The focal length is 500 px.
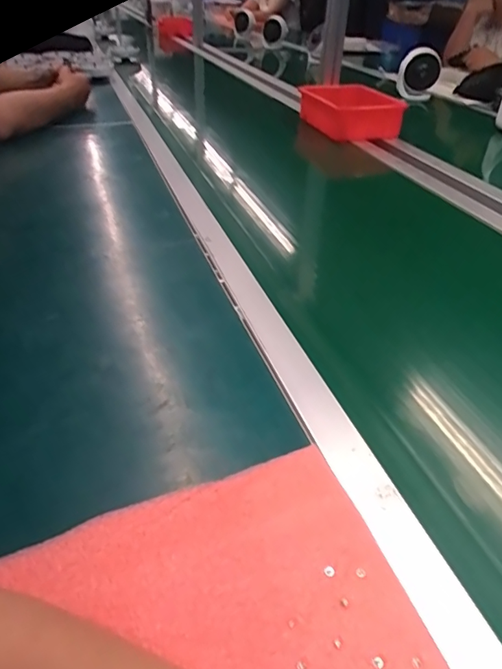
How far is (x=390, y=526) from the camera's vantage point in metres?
0.35

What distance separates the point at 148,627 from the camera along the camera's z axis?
28.3 centimetres

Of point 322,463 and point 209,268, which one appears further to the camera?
point 209,268

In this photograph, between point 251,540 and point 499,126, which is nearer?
point 251,540

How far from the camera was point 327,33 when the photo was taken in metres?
1.17

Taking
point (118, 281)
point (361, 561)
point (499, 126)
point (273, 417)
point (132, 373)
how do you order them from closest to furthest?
point (361, 561)
point (273, 417)
point (132, 373)
point (118, 281)
point (499, 126)

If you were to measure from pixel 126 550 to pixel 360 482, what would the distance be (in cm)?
17.1

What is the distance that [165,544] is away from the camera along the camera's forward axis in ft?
1.05

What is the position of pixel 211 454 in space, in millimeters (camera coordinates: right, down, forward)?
(-32, 97, 407)

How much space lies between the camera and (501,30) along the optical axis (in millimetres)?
1763

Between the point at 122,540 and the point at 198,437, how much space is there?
0.11 m

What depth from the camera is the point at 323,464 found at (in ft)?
1.21

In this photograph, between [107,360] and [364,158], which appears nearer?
[107,360]

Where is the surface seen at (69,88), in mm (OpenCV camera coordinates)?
(-426, -577, 1171)

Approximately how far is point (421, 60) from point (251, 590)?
5.083 feet

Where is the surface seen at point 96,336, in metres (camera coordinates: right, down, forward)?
(-0.160, 0.002, 0.518)

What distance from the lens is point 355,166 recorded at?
3.727 feet

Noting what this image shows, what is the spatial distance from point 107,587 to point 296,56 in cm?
256.8

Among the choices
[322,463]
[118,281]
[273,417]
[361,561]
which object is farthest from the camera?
[118,281]

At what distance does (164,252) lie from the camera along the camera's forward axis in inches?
26.68

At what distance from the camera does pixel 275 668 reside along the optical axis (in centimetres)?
26.7

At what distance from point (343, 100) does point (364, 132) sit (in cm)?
21.3

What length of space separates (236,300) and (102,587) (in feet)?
1.14
